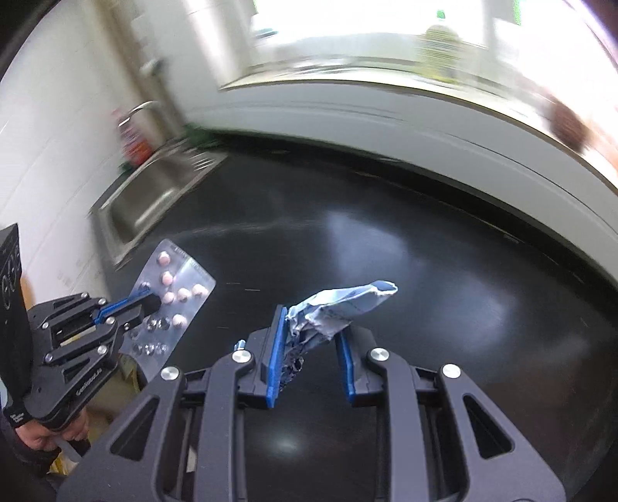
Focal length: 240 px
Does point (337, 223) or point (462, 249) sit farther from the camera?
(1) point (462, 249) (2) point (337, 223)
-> 2
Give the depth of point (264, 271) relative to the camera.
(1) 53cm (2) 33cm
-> 2
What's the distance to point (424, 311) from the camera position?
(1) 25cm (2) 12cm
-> 1
